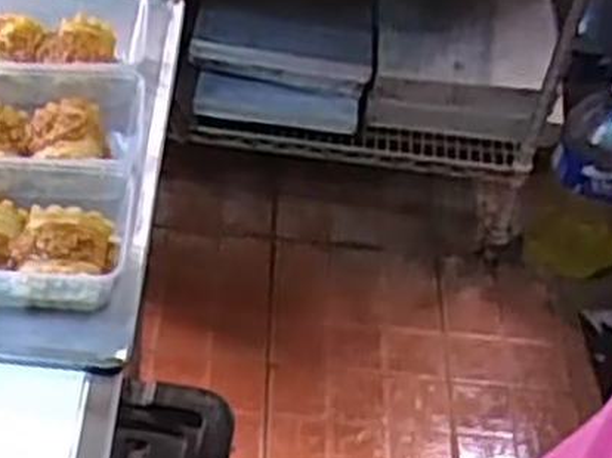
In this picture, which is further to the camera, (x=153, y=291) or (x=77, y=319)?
(x=153, y=291)

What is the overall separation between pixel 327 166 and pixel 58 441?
50.62 inches

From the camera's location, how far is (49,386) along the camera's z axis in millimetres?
759

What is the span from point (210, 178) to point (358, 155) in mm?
272

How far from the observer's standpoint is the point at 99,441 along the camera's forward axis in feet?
2.441

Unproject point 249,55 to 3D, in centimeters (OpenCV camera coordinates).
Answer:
(-9.2, -27.6, 178.5)

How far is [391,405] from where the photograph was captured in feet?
5.926

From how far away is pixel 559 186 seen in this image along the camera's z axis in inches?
77.28

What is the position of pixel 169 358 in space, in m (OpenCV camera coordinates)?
(-0.231, 0.219, 1.847)

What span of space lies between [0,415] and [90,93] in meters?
0.316

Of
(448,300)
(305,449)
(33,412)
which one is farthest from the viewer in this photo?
(448,300)

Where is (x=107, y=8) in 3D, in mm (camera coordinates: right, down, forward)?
(-182, -201, 1009)

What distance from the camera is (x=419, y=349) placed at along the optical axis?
6.157 ft

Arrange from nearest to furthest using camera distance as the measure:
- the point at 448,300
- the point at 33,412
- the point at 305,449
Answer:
the point at 33,412
the point at 305,449
the point at 448,300

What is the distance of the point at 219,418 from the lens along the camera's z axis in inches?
44.89

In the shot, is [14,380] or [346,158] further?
[346,158]

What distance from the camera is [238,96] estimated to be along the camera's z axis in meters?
1.812

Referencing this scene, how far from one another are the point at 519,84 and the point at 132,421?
0.999 meters

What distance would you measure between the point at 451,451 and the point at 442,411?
2.78 inches

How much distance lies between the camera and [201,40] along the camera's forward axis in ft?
5.978

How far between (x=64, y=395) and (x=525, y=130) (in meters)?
1.281

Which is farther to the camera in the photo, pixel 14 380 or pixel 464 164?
pixel 464 164

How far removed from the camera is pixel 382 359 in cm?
184.6
